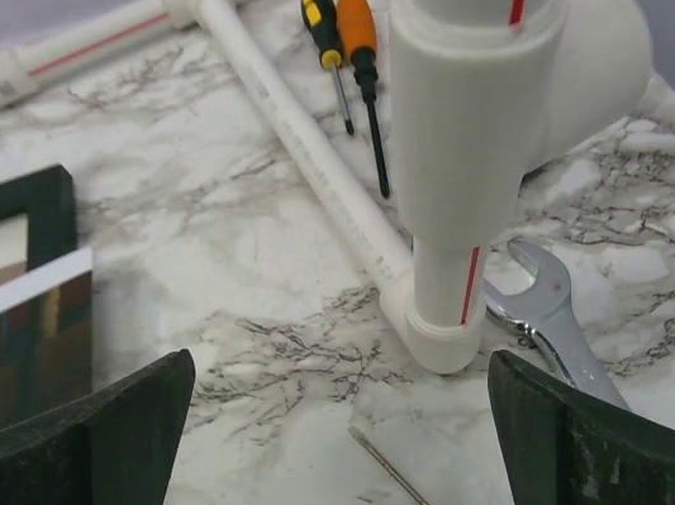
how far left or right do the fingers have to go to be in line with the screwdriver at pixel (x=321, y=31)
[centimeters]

Probably 2.1 cm to the left.

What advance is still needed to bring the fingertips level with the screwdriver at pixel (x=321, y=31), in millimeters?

Around 301 mm to go.

